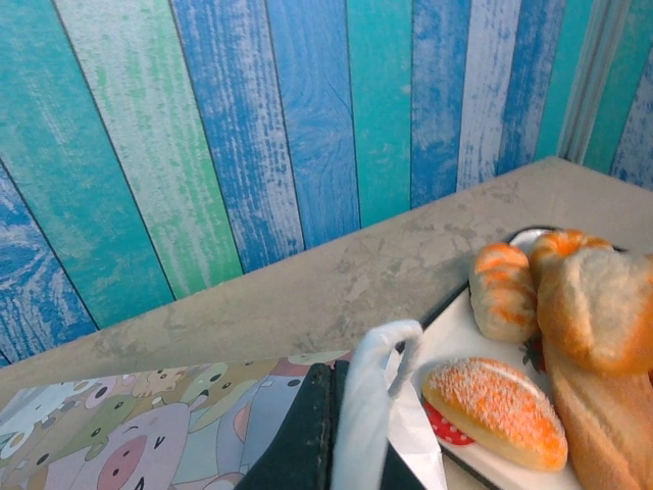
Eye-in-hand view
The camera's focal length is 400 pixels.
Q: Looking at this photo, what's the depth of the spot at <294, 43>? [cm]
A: That's 44.5 cm.
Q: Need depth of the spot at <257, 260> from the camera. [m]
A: 0.552 m from the camera.
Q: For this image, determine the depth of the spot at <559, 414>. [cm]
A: I'd say 30.5 cm.
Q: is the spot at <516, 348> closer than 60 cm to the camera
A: yes
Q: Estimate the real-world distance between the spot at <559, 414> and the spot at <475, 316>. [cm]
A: Best guess: 12.1 cm.
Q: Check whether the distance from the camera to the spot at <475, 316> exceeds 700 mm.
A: no
